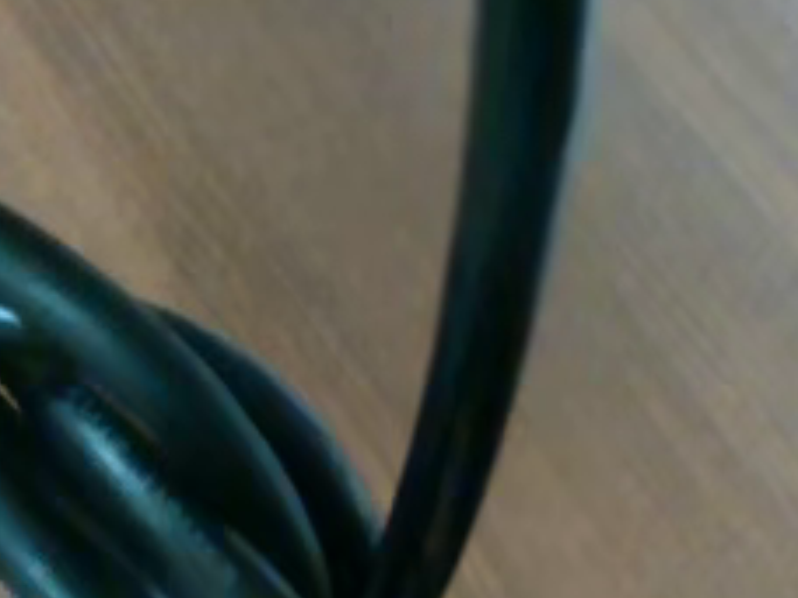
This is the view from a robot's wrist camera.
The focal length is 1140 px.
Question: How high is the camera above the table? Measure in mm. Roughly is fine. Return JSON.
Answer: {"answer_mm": 351}

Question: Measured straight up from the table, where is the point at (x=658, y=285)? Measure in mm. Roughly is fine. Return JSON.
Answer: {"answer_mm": 0}

